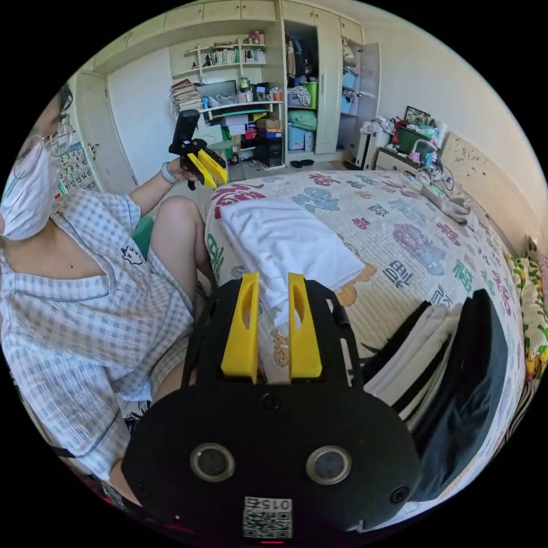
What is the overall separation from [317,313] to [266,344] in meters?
0.202

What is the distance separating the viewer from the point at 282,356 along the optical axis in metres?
0.240

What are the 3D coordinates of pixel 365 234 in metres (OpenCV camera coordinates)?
(0.248, -0.114, 0.385)

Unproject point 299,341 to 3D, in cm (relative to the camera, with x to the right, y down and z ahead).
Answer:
(1.2, 2.9, 7.0)

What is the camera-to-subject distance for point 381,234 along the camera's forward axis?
0.381 m

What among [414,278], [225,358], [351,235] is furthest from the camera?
[351,235]

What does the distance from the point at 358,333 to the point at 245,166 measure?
102.70 inches

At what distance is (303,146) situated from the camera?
199.6 centimetres

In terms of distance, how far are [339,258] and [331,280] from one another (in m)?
0.059

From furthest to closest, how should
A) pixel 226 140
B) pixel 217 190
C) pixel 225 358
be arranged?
pixel 226 140, pixel 217 190, pixel 225 358

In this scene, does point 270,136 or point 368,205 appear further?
point 270,136

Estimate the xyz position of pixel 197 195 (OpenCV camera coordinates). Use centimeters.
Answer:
(-90.5, -97.1, 164.8)

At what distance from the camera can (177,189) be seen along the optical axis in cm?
182.2

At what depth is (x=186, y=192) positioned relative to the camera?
172.5 cm

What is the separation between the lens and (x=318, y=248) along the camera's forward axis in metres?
0.318

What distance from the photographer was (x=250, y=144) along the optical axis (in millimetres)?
1975

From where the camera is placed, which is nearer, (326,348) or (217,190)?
(326,348)

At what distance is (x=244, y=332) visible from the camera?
7.3cm

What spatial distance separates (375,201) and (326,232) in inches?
13.40

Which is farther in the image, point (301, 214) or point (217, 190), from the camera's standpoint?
point (217, 190)

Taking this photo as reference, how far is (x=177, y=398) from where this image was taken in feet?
0.136

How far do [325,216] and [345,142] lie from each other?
3.106 m

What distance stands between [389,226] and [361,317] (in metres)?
0.327
